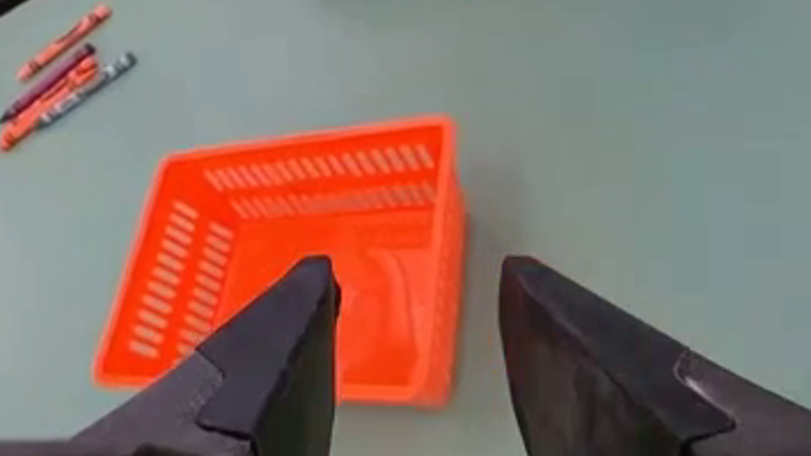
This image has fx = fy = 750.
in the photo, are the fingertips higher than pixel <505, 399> Yes.
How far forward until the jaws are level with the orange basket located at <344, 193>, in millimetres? 225 millimetres ahead.
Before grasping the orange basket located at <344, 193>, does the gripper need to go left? yes
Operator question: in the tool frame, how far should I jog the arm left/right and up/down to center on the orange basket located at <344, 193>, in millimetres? The gripper should go 13 millimetres left and 74 millimetres down.
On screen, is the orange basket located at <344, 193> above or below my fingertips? In the picture, the orange basket located at <344, 193> is above the fingertips.
